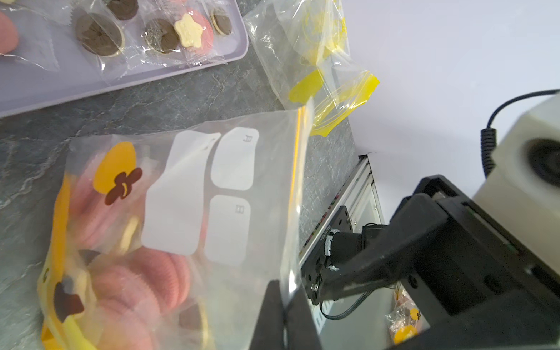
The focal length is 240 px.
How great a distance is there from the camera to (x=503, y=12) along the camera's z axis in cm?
43.0

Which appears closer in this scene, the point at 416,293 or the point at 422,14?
the point at 416,293

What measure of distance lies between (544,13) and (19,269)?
757 mm

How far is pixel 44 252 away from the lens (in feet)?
0.564

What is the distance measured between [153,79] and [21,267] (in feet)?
0.527

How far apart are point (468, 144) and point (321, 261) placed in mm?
431

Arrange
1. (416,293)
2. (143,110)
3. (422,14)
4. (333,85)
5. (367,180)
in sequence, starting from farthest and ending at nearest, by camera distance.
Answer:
(367,180) > (422,14) > (333,85) > (143,110) > (416,293)

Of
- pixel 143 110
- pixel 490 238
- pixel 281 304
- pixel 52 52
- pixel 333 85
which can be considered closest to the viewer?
pixel 281 304

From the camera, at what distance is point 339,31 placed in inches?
13.29

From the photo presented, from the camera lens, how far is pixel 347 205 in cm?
55.6

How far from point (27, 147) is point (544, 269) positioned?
0.988 feet

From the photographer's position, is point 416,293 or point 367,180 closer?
point 416,293

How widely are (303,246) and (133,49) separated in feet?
1.150

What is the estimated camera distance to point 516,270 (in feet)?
0.347

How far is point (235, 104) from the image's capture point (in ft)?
1.041

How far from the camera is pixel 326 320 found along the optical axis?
450 mm

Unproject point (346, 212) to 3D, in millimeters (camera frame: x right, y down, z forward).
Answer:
(148, 75, 540)

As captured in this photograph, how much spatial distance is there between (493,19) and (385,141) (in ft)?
0.993

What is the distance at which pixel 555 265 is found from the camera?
0.108 metres

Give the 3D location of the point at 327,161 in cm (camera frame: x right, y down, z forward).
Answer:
(9.9, -2.7, 50.4)

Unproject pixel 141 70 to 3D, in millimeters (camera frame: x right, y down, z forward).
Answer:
(-128, -92, 218)

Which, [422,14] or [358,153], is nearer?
[422,14]

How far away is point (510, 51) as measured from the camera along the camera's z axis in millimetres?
449
